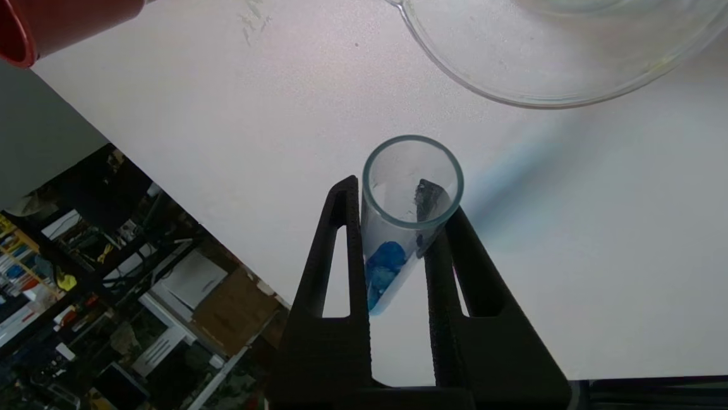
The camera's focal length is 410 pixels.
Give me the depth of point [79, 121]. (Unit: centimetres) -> I'd say 72.1 cm.
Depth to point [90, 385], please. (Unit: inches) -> About 89.0 in from the camera.
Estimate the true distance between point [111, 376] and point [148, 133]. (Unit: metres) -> About 2.552 m apart.
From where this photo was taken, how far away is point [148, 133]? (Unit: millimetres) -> That's 385 mm.
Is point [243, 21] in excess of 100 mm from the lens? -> Yep
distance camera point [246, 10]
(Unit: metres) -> Point [246, 10] sits about 0.223 m away.
